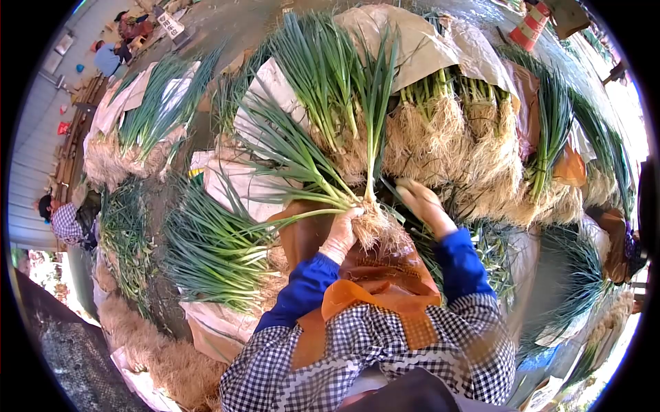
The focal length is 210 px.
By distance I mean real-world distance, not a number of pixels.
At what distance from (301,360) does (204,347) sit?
49.51 inches

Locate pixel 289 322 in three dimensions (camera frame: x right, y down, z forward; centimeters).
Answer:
(-8.3, 21.9, 36.0)

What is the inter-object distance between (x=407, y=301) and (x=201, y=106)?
1525 millimetres

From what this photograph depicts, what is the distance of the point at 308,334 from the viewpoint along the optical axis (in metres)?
0.27

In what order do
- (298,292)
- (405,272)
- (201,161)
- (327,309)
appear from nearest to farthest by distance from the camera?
(327,309), (298,292), (405,272), (201,161)

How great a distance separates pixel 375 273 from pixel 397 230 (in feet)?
0.45

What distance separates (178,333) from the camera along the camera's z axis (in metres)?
1.00

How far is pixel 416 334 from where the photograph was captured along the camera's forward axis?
237 mm

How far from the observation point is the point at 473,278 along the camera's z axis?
356 millimetres

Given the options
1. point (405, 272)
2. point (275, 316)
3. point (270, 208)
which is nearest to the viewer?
point (275, 316)

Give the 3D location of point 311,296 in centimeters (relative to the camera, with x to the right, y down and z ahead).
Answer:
(-4.4, 18.2, 40.9)

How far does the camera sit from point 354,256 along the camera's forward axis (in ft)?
1.75

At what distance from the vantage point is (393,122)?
515mm

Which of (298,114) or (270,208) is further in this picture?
(270,208)

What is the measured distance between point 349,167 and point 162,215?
1287mm

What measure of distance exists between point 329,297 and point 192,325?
1222 mm

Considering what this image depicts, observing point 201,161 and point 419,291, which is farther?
point 201,161

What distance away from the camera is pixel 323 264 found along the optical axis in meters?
0.46

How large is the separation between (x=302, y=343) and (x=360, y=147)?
0.46 meters

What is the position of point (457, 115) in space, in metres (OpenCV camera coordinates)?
(0.299, -0.224, 0.402)

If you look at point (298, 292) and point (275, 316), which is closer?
point (275, 316)

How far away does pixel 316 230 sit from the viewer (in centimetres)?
56.8

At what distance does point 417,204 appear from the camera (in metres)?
0.46
